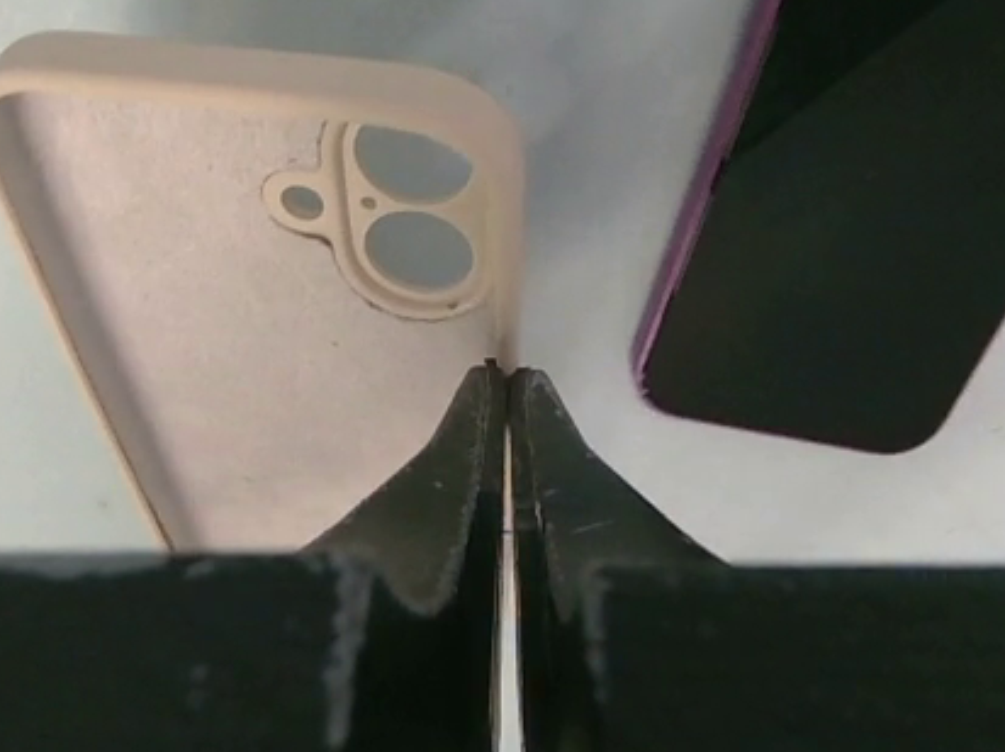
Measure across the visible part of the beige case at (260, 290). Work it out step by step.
Actual size ~ 7.4 cm
Edge pixels: (42, 290), (517, 290)
Size in the image = 517 - 42 = 475 px
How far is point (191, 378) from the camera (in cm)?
16.3
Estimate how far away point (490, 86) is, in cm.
17.2
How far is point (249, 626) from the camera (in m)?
0.033
